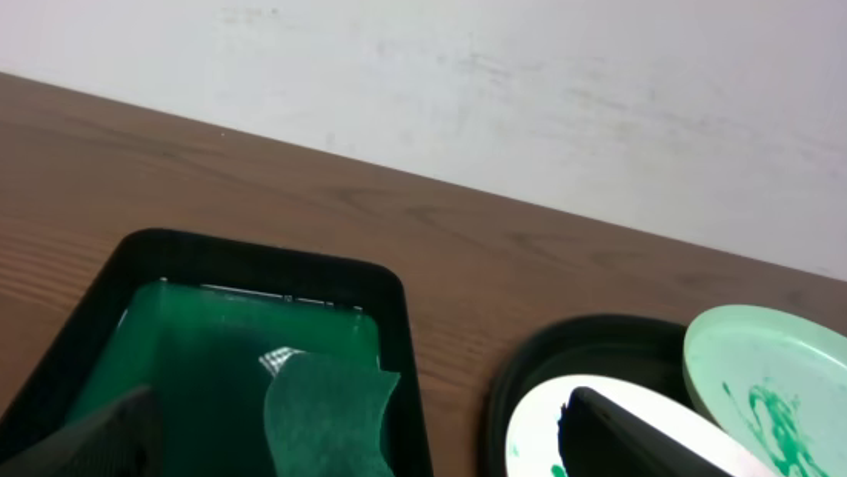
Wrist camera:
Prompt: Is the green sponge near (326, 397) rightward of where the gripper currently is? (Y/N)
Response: N

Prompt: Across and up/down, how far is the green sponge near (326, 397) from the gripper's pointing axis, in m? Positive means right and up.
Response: (-0.019, -0.124)

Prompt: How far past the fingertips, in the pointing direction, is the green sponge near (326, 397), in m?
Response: 0.133

